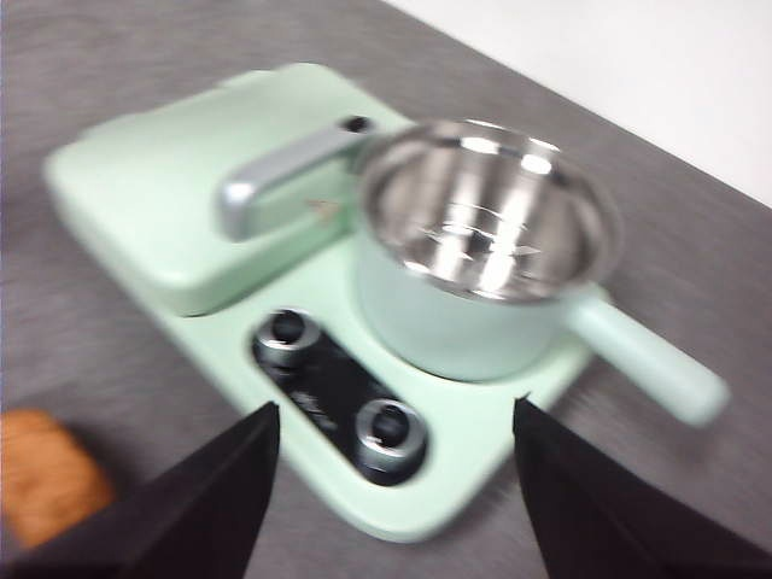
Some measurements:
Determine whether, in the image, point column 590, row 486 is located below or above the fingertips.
below
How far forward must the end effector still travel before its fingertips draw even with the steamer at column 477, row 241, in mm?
270 millimeters
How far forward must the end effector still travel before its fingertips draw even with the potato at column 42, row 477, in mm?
129 millimeters
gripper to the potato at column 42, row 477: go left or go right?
left
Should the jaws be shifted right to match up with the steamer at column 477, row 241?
yes
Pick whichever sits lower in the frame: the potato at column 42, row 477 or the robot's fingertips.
the potato at column 42, row 477
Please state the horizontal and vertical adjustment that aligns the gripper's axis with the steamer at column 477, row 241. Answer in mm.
right by 58 millimeters and down by 38 millimeters
